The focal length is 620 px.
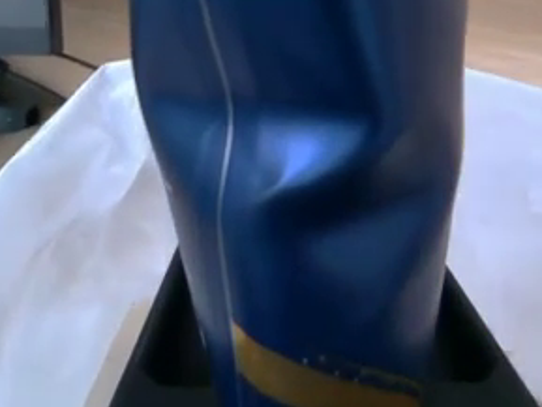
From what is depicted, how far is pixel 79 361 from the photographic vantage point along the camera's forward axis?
0.698 feet

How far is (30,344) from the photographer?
0.628ft

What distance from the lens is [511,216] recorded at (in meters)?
0.20

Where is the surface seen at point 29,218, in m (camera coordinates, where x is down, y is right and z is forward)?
(0.004, -0.071, 0.178)

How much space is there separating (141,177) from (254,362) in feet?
0.52

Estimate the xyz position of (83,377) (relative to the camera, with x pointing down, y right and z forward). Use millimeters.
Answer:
(62, -67, 214)

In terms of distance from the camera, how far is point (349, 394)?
0.205ft

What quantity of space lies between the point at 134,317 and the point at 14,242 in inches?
3.15

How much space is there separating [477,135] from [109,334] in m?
0.15

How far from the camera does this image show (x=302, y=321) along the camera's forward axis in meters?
0.06

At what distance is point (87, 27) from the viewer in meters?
0.46

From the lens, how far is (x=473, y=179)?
0.645ft

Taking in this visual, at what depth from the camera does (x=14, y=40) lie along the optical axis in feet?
1.16

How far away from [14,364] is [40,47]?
8.91 inches

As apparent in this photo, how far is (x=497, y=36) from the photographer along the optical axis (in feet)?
1.19

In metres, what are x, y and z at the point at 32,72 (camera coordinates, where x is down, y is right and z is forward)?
(-0.115, -0.210, 0.537)

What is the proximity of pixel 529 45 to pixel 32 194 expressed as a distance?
11.56 inches
